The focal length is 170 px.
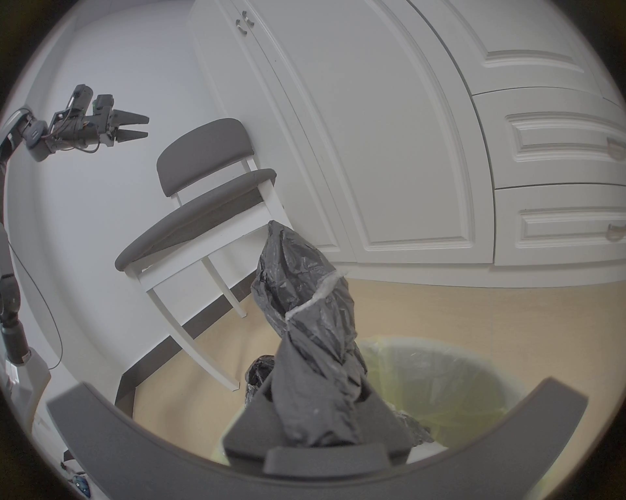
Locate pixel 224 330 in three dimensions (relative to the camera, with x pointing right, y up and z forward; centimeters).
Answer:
(-39.6, -35.9, 65.9)

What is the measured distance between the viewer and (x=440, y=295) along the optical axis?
0.391 m

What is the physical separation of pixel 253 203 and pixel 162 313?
0.307m

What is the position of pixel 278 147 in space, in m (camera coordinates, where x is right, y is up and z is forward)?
(-0.115, 0.345, 0.510)

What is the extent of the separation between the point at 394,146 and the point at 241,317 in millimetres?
829

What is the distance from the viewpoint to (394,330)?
37.1 cm

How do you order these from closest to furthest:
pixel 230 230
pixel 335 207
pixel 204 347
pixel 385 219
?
pixel 230 230 < pixel 385 219 < pixel 335 207 < pixel 204 347

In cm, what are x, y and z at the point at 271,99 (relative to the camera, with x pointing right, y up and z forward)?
(-13.0, 47.4, 41.3)

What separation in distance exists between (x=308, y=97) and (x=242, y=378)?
80.8 cm

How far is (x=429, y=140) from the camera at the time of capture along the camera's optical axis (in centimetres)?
25.9

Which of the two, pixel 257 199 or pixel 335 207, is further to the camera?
pixel 335 207

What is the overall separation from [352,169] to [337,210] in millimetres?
138

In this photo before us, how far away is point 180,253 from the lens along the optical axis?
25.8 cm

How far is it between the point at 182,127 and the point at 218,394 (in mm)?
1213

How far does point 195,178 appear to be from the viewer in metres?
0.517

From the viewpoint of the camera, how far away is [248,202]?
27.4 cm

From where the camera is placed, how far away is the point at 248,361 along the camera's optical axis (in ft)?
1.496

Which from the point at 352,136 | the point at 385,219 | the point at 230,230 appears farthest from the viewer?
the point at 385,219

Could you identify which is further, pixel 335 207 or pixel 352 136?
pixel 335 207

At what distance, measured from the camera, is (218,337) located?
0.624m

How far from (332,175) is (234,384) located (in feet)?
2.088

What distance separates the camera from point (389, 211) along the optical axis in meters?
0.406

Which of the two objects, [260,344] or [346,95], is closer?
[346,95]
